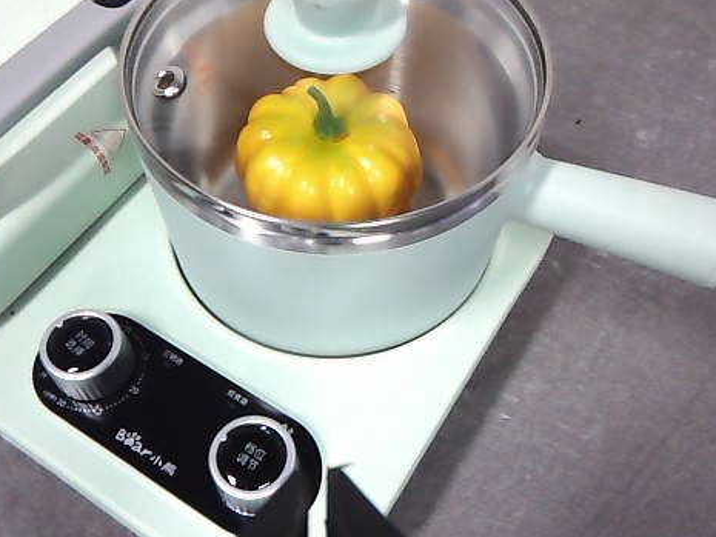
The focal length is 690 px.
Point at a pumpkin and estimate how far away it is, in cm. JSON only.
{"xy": [328, 151], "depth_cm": 28.6}
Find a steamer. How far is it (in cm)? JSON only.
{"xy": [333, 290], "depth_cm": 24.9}
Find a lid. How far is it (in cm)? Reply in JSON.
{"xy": [336, 6], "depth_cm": 22.0}
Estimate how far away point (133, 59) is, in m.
0.255
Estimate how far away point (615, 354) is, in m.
0.359
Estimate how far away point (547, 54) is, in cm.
25.0
